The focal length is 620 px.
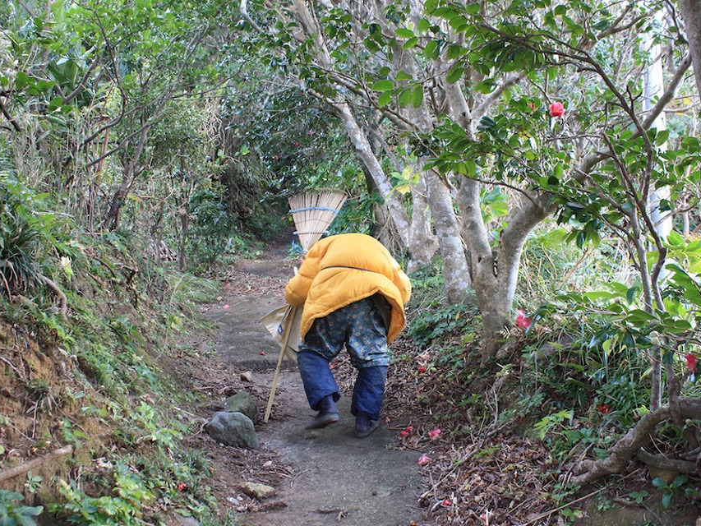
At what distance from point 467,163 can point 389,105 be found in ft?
13.7

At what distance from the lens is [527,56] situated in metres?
2.77

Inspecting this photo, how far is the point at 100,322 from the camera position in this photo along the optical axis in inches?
168

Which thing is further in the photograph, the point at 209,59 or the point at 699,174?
the point at 209,59

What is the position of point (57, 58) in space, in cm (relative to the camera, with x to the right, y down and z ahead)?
(-248, -173, 529)

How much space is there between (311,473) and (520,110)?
2631mm

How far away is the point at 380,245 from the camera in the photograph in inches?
199

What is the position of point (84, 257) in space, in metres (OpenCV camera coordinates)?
(-2.06, -0.04, 4.81)

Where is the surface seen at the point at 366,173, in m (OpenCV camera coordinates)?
(0.28, -1.51, 10.46)

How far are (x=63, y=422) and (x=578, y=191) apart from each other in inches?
104

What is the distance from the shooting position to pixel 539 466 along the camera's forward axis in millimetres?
3491

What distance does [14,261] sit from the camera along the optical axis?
332cm

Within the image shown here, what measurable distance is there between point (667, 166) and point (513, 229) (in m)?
1.53

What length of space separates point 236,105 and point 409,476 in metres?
7.53

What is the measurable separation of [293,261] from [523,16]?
34.4ft

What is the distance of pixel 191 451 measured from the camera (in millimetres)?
3785

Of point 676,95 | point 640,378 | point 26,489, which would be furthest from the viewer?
point 676,95

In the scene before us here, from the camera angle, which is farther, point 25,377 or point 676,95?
point 676,95

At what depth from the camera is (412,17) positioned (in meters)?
5.55

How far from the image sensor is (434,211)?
20.3 ft

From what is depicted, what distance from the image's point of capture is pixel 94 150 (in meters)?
5.86

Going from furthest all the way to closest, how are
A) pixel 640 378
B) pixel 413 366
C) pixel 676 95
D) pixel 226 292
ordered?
1. pixel 226 292
2. pixel 676 95
3. pixel 413 366
4. pixel 640 378

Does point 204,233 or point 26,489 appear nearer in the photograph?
point 26,489
